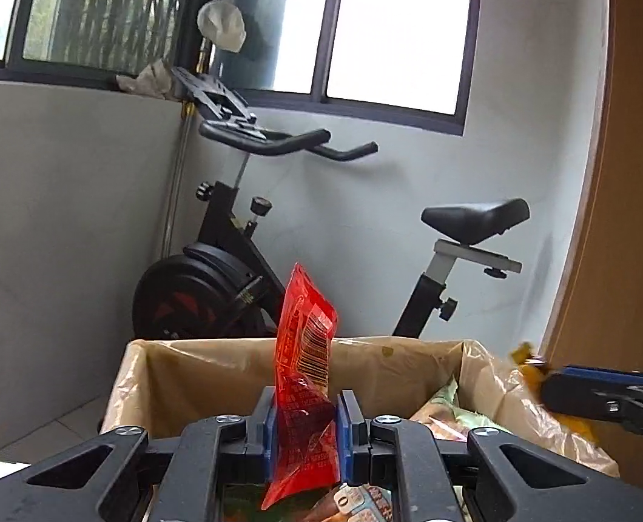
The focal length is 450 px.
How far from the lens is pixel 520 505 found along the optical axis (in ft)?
0.20

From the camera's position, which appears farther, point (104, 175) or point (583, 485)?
point (104, 175)

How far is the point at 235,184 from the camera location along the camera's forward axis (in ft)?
3.78

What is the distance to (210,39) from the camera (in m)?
1.41

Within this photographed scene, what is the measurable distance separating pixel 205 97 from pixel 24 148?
1.583 feet

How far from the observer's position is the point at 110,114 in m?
1.16

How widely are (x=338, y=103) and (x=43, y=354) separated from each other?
119.3 cm

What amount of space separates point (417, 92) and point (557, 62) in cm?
46.2

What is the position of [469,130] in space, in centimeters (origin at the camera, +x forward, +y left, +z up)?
(114.9, -40.0, 35.8)

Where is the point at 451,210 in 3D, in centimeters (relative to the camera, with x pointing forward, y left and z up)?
(93.4, -27.6, 11.0)

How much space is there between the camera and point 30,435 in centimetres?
109.1

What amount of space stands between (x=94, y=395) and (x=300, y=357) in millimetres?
1459

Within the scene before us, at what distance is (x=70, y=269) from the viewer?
1.16m

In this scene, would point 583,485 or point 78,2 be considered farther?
point 78,2

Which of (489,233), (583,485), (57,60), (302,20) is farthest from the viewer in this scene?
(302,20)

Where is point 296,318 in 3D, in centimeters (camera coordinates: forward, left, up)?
(14.9, 0.8, -1.9)

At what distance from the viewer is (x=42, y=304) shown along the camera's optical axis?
1.08 m

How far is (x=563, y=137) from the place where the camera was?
102.3 centimetres

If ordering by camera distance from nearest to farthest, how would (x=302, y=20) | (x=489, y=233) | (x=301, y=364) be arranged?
(x=301, y=364)
(x=489, y=233)
(x=302, y=20)

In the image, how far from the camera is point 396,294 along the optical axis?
4.256 feet

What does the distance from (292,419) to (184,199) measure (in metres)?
1.48

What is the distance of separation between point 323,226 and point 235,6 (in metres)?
0.88
